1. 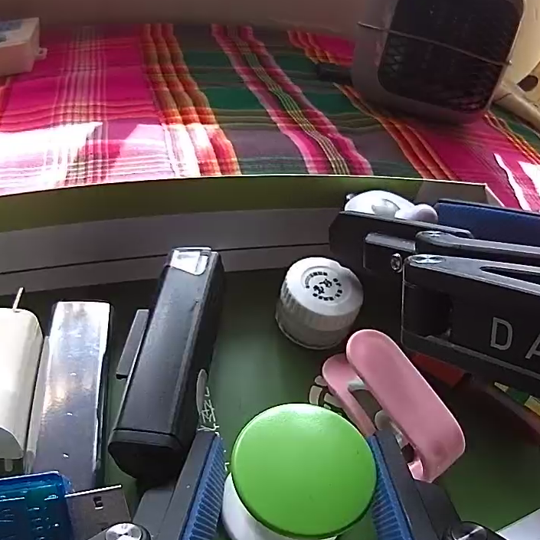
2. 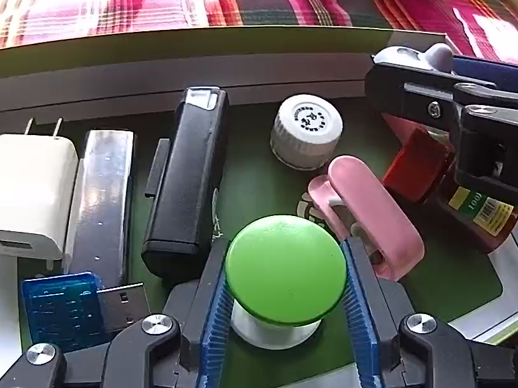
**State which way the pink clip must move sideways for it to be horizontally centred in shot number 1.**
Left

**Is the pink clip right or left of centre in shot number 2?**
Right

